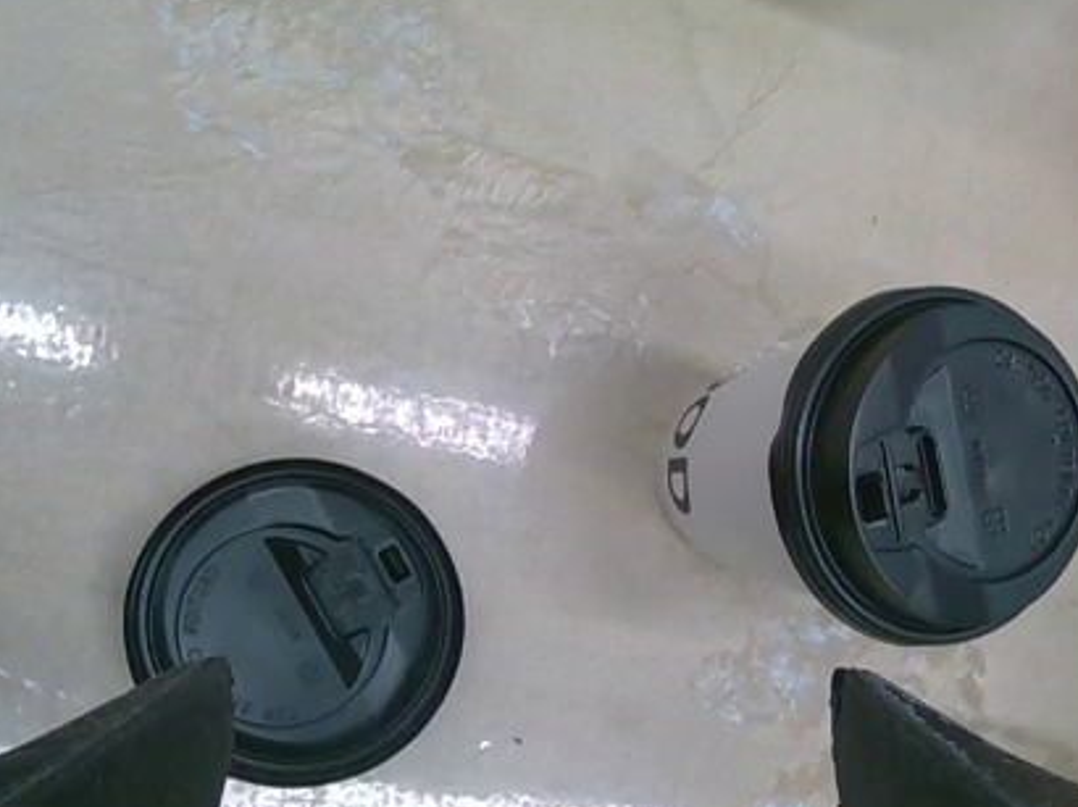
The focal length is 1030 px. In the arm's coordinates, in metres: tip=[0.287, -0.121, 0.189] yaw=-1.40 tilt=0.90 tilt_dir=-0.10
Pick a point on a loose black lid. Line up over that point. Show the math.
Loose black lid: at (295, 624)
Where the gripper would land: (373, 606)
Offset right in the picture ~ -0.022 m
Offset up in the picture ~ -0.005 m
Picture right, in the arm's axes = (cos(yaw), sin(yaw)) = (cos(-1.40), sin(-1.40)) = (0.170, -0.985)
Picture up, in the arm's axes = (-sin(yaw), cos(yaw)) = (0.985, 0.170)
Move = offset right * picture right + offset up * picture up = -0.022 * (0.170, -0.985) + (-0.005) * (0.985, 0.170) = (-0.009, 0.021) m
Goal = tip + move = (0.287, -0.121) + (-0.009, 0.021) = (0.278, -0.100) m
Length of the move = sqrt((-0.009)**2 + 0.021**2) = 0.023 m
Already lined up (within 0.02 m)? 0.023 >= 0.02, so no
